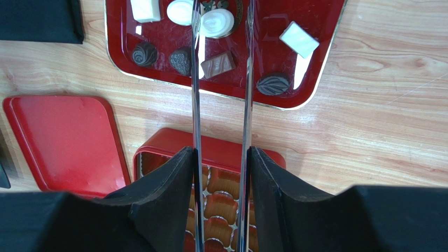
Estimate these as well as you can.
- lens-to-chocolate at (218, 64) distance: 10 inches
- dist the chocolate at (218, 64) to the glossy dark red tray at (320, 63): 4 inches
